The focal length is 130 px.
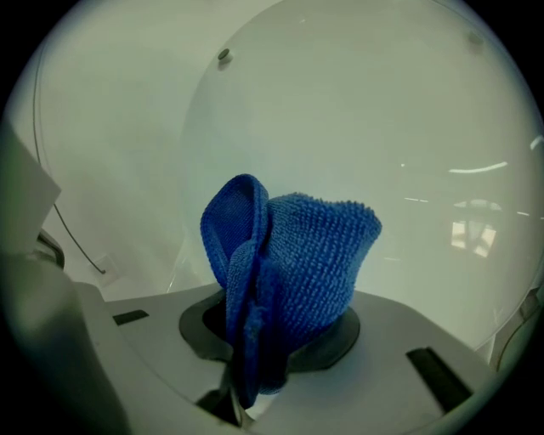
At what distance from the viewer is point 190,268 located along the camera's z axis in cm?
15.0

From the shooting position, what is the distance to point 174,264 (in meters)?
0.149

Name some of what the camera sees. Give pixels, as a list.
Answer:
- bunched blue cloth (288, 263)

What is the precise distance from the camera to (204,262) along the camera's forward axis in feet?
0.498
